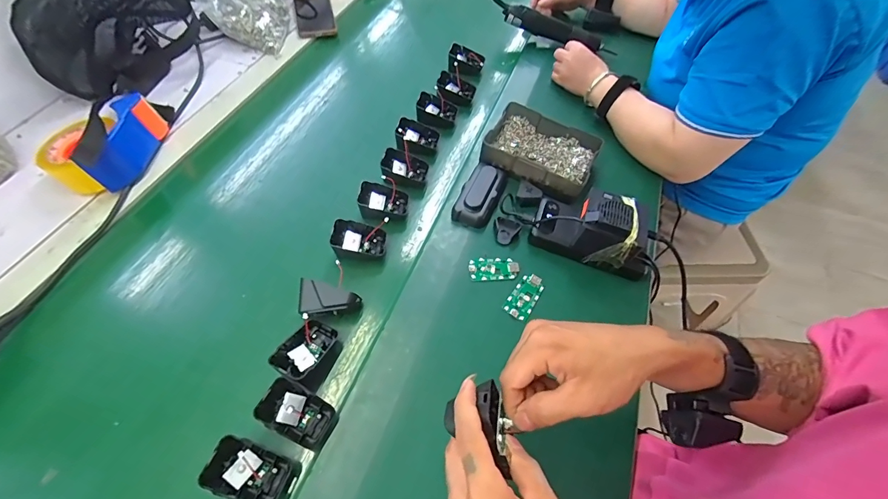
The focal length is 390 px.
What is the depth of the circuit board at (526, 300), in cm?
48.2
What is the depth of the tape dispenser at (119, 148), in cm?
54.9
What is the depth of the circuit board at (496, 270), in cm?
49.7
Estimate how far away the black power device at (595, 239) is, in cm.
49.6
